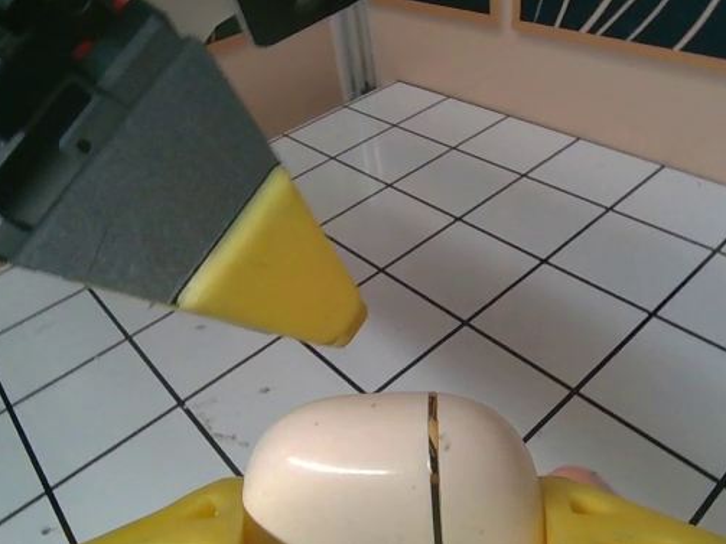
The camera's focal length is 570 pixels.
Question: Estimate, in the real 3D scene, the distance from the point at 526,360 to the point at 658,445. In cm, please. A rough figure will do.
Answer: ~10 cm

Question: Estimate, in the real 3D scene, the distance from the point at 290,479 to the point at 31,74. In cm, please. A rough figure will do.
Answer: ~10 cm

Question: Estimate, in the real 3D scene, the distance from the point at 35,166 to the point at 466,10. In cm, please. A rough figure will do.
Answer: ~65 cm

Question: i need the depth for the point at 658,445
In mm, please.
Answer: 339 mm or so.

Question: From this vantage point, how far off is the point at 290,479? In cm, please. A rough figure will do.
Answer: Looks like 7 cm.

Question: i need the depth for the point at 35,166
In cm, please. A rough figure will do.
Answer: I'd say 12 cm.

